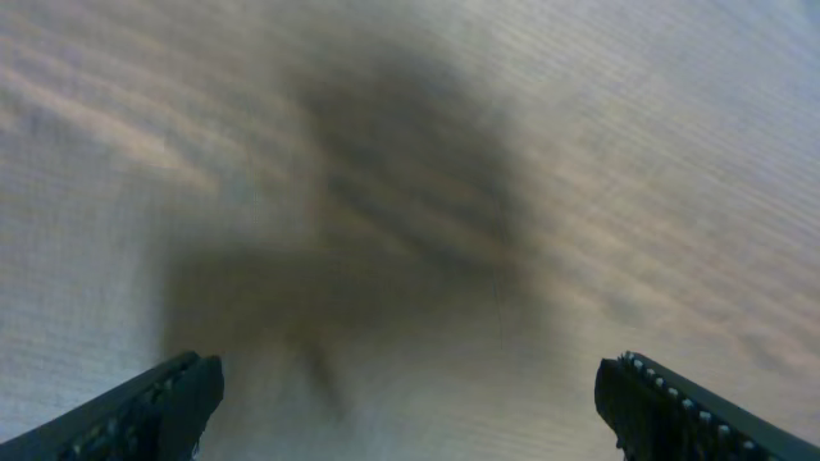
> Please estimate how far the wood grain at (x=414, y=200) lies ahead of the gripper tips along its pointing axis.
Estimated 8.1 cm.
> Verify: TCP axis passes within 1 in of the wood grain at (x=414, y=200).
Yes.
